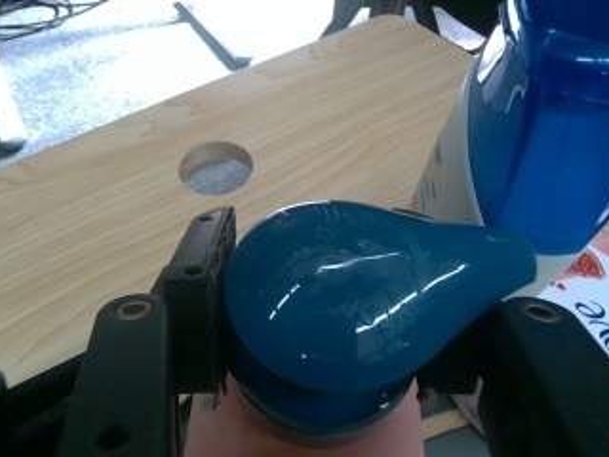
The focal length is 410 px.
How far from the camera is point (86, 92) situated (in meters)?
1.24

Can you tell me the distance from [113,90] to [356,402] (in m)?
1.40

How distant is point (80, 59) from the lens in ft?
4.38

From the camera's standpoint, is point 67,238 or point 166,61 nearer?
point 67,238

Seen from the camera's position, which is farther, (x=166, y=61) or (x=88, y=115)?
(x=166, y=61)

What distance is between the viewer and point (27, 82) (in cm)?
125.6

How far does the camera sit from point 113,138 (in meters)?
0.29

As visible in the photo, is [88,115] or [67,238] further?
[88,115]

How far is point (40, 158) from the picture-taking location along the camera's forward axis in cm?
27.4

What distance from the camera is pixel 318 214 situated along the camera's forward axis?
0.08m

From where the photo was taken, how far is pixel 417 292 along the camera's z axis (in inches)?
2.87

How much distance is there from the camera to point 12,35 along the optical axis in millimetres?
1411

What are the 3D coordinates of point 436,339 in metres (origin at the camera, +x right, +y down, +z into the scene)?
(0.023, 0.019, 0.073)

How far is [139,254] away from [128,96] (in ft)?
3.87

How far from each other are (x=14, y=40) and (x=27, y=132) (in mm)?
528

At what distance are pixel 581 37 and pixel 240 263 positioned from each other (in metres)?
0.07

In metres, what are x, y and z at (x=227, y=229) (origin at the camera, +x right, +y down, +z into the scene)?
(-0.018, 0.000, 0.097)
